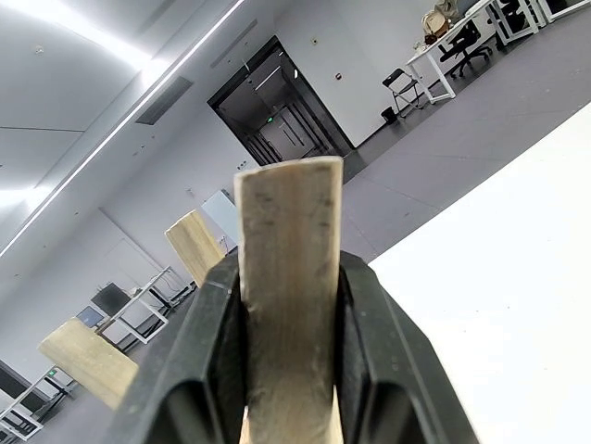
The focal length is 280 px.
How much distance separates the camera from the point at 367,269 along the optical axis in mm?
67

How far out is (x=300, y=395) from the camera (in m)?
0.066

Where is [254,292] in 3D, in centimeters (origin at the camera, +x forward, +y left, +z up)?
(6.2, 0.9, -1.6)

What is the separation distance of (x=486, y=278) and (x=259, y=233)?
0.983 ft

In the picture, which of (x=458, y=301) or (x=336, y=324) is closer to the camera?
(x=336, y=324)

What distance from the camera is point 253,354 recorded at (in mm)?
64

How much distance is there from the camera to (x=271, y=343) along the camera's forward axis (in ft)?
0.209

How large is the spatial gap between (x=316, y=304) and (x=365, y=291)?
0.037 ft

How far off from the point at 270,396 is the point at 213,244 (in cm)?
9.1

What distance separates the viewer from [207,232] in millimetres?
149

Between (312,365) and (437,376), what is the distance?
27 millimetres

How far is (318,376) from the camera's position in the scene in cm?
6.6

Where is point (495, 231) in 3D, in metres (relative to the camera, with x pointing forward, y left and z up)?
(0.325, -0.230, -0.011)

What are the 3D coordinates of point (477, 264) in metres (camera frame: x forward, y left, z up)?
(0.301, -0.195, -0.046)

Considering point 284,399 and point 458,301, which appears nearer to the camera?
point 284,399

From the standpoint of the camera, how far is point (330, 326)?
6.4 cm

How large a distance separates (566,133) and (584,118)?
0.129 ft

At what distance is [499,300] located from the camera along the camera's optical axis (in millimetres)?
248

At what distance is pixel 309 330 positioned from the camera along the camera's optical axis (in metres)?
0.063

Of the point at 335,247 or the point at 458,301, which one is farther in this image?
the point at 458,301
